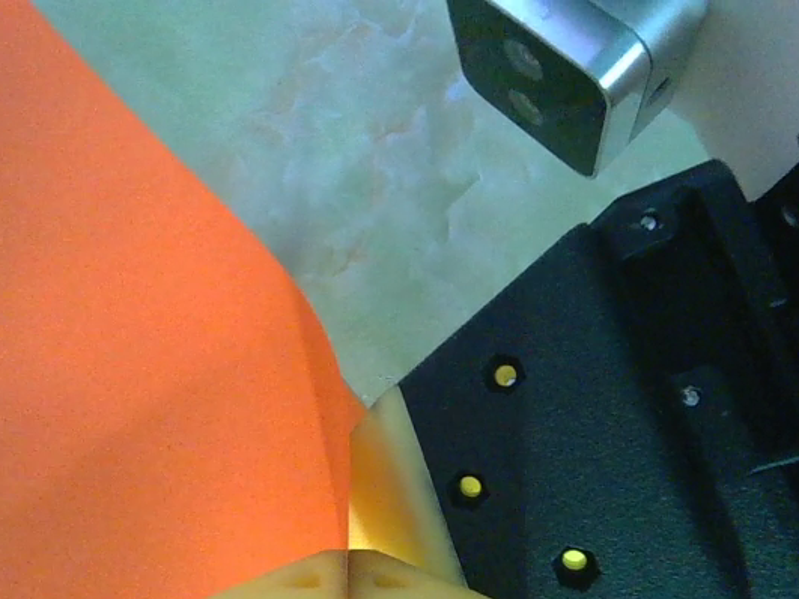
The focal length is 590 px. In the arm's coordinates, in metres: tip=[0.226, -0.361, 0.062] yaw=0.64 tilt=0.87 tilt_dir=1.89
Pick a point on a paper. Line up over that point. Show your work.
Paper: pixel (68, 375)
Going straight down, the gripper lands at: (276, 544)
Gap right in the picture ≈ -0.049 m
Gap up in the picture ≈ 0.035 m
Picture right, in the arm's axes = (cos(yaw), sin(yaw)) = (cos(0.64), sin(0.64)) = (0.802, 0.597)
Picture up, in the arm's axes = (-sin(yaw), cos(yaw)) = (-0.597, 0.802)
Move = gap right * picture right + gap up * picture up = -0.049 * (0.802, 0.597) + 0.035 * (-0.597, 0.802) = (-0.060, -0.001) m
Goal = tip + move = (0.226, -0.361) + (-0.060, -0.001) = (0.166, -0.362) m
Distance to move = sqrt((-0.060)^2 + (-0.001)^2) = 0.060 m
Already lined up (within 0.02 m)? 0.060 >= 0.02, so no
